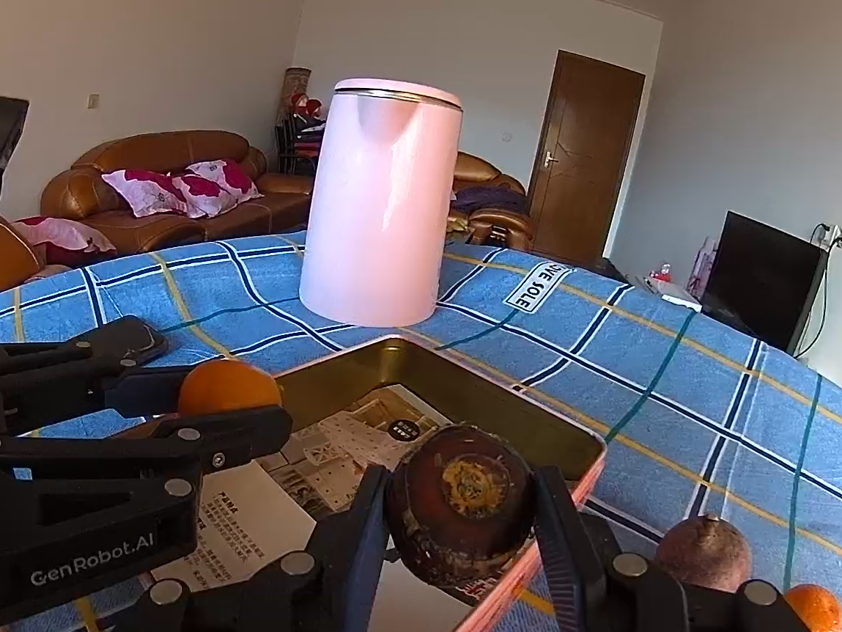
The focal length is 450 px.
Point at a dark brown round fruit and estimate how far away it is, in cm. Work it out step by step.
Pixel: (459, 513)
Endpoints: (411, 452), (507, 561)
Size in pixels = sqrt((507 - 411)**2 + (561 - 452)**2) = 145 px
Physical size ~ 3.5 cm
Distance = focal length * physical size / size in pixels = 450 * 3.5 / 145 = 10.9 cm
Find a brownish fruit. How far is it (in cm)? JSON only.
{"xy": [703, 549], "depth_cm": 16.6}
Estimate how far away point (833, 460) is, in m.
0.291
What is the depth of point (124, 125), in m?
2.027
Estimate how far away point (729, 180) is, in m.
2.090
